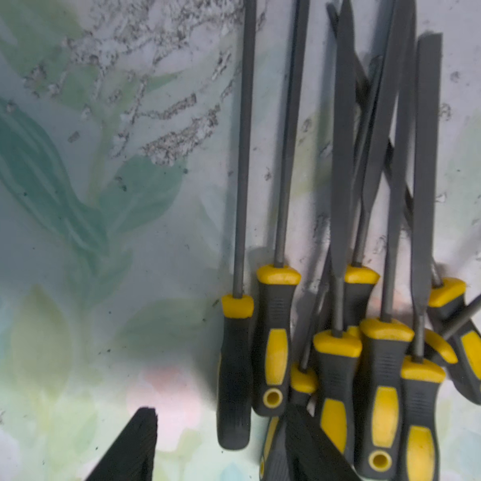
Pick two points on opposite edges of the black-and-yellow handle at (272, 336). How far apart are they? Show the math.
True span ≈ 5.8 cm
Endpoints: (265, 416), (279, 267)
Span in pixels = √((279 - 265)² + (416 - 267)²) = 150 px
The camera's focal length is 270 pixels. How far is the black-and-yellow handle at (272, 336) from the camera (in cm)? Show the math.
Depth = focal length × true span / span in pixels = 270 × 5.8 / 150 = 10.4 cm
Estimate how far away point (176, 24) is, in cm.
9.0
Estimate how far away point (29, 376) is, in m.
0.112
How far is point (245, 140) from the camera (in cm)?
9.9
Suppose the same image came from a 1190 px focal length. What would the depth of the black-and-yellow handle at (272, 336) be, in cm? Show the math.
Depth = focal length × true span / span in pixels = 1190 × 5.8 / 150 = 46.0 cm
